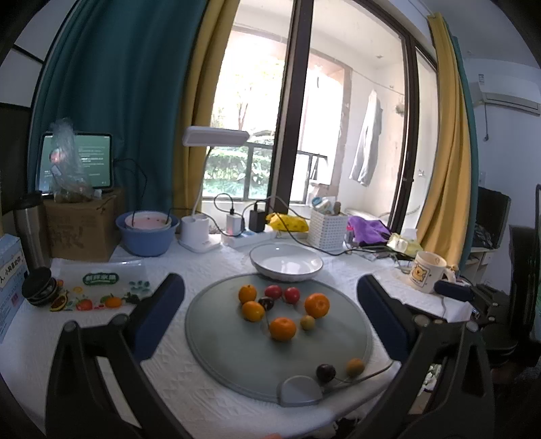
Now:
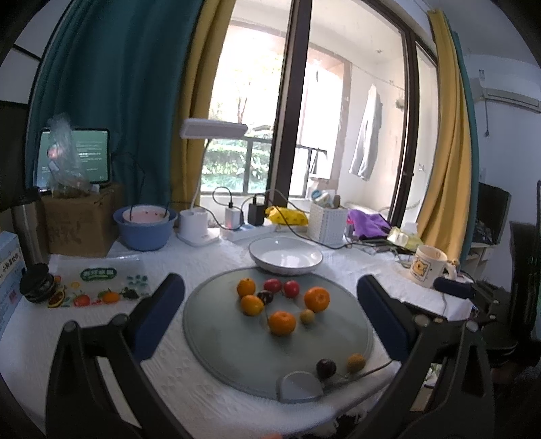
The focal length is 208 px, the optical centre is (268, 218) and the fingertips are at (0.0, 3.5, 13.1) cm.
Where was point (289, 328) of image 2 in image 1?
[290, 334]
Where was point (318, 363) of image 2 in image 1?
[318, 368]
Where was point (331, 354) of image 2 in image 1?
[331, 359]
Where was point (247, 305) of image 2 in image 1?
[248, 311]
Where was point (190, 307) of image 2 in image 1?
[192, 313]
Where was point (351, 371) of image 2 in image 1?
[351, 375]
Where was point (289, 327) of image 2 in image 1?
[289, 332]
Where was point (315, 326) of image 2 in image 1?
[316, 331]
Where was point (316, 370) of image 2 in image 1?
[316, 374]
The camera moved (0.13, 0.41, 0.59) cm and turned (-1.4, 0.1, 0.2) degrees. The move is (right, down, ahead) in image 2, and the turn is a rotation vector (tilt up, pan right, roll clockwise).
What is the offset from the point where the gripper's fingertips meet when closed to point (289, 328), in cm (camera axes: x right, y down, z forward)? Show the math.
Same point in image 1: (290, 334)
Lens distortion: too large to triangulate
Depth by eye ≈ 26.1 cm
Right of the camera ≈ 2.9 cm
Down from the camera ≈ 15.5 cm
From the fingertips = (right, down, depth) − fingertips = (2.9, 15.5, 26.1) − (0.0, 3.5, 13.1) = (2.9, 12.0, 13.0) cm
Between the fingers? no
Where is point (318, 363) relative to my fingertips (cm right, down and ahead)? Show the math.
Same point in image 1: (318, 368)
Lens distortion: too large to triangulate
Depth by eye ≈ 20.3 cm
Right of the camera ≈ 6.1 cm
Down from the camera ≈ 17.9 cm
From the fingertips = (right, down, depth) − fingertips = (6.1, 17.9, 20.3) − (0.0, 3.5, 13.1) = (6.1, 14.4, 7.2) cm
Between the fingers? no
